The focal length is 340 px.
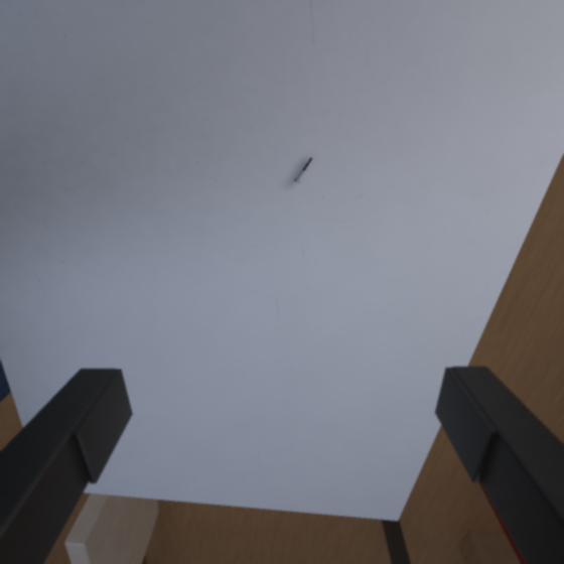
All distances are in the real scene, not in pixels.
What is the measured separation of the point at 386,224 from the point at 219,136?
16.8cm

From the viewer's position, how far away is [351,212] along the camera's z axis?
310 mm

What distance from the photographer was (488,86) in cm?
26.4

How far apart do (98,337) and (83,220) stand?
0.450 ft

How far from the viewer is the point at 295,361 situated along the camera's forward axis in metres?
0.387

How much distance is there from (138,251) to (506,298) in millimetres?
1290

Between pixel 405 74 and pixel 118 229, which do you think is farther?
pixel 118 229

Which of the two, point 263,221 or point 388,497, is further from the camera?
point 388,497

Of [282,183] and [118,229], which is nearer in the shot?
[282,183]

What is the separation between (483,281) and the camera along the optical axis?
33.8 centimetres

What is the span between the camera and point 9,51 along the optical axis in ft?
0.857

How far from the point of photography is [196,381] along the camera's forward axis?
1.326ft

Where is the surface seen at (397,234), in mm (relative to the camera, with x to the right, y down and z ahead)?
(109, -45, 318)

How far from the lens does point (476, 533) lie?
182.5 centimetres

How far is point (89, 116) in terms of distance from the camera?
0.918ft

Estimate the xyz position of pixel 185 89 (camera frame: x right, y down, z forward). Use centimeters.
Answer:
(-7.7, -15.5, 27.0)

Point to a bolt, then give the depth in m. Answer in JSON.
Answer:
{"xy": [302, 171], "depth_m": 0.291}

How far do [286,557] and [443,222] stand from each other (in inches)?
93.99
